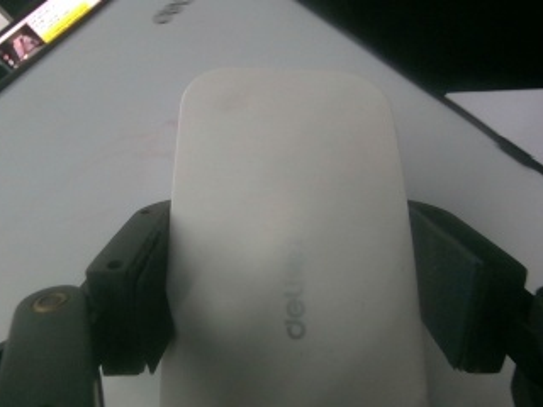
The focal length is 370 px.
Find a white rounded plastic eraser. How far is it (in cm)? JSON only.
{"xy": [294, 294], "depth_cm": 8.6}
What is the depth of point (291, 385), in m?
0.081
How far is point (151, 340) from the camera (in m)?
0.076
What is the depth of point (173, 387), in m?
0.082
